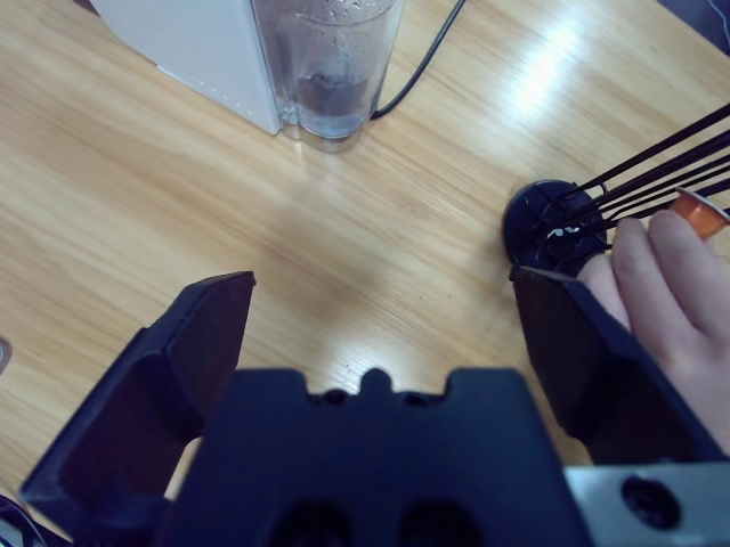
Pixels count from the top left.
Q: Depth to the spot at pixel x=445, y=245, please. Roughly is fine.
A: About 33 centimeters.
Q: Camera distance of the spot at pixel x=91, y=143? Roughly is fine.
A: The depth is 29 centimeters.
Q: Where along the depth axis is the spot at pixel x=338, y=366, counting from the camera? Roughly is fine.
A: Maybe 30 centimeters.
